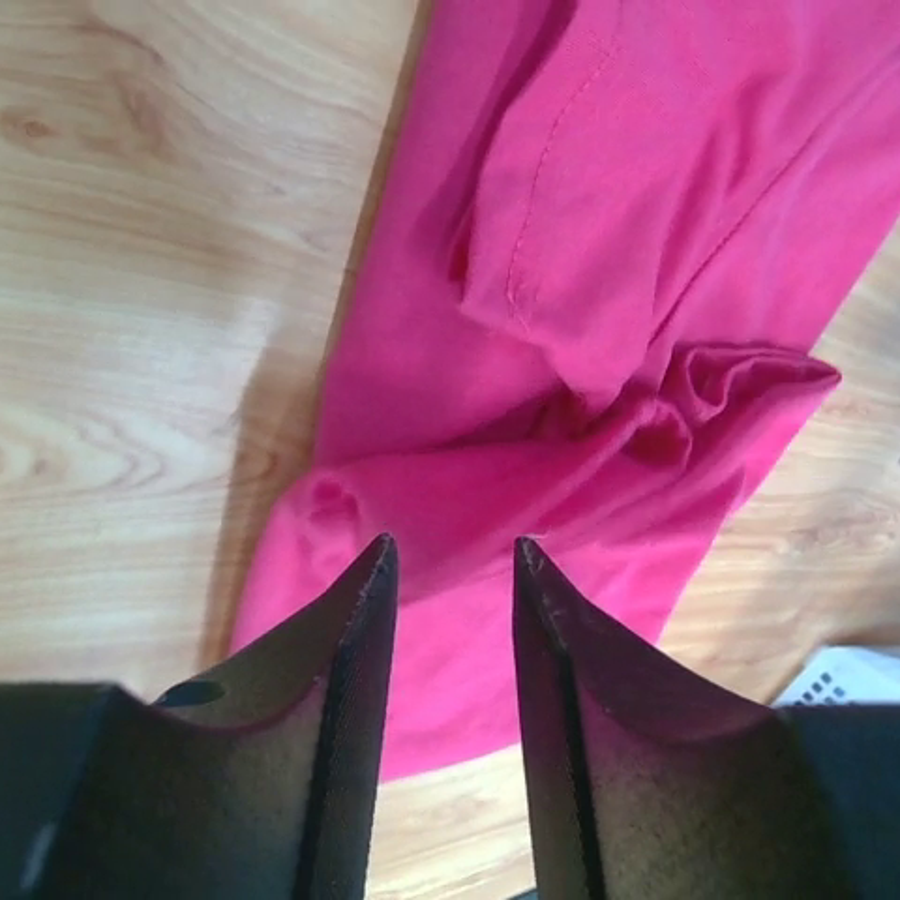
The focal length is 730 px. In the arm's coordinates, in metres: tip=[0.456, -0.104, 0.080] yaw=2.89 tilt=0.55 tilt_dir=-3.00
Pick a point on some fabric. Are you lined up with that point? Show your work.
Fabric: at (644, 192)
Where the gripper would land: (338, 407)
Gap right in the picture ~ 0.083 m
Gap up in the picture ~ 0.047 m
Picture right, in the arm's axes = (cos(yaw), sin(yaw)) = (cos(2.89), sin(2.89)) = (-0.969, 0.249)
Picture up, in the arm's axes = (-sin(yaw), cos(yaw)) = (-0.249, -0.969)
Move = gap right * picture right + gap up * picture up = 0.083 * (-0.969, 0.249) + 0.047 * (-0.249, -0.969) = (-0.092, -0.025) m
Target = tip + move = (0.456, -0.104) + (-0.092, -0.025) = (0.364, -0.129) m
Length of the move = sqrt((-0.092)**2 + (-0.025)**2) = 0.095 m
Lined up (within 0.02 m)? 0.095 >= 0.02, so no
